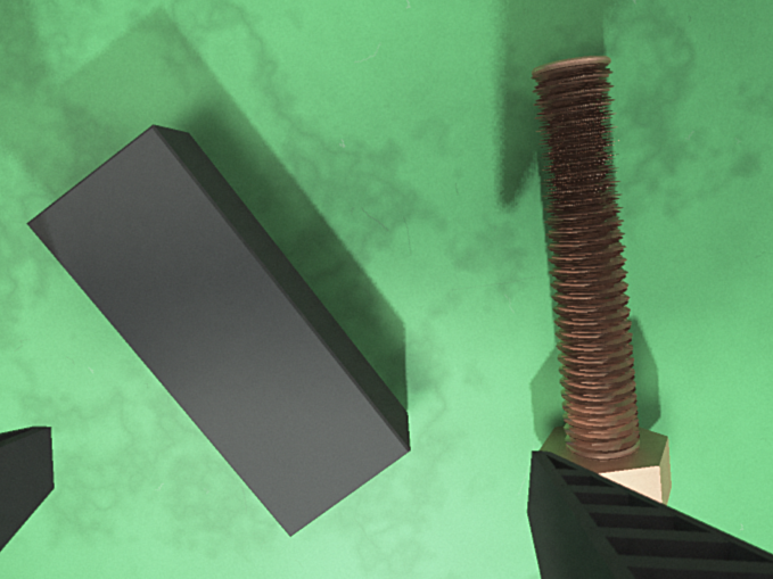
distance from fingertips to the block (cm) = 4.0
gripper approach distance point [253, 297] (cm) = 2.6
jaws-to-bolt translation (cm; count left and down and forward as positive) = [-6.9, -3.2, 3.5]
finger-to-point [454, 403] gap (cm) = 6.7
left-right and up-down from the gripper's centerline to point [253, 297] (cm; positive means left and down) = [1.3, -3.1]
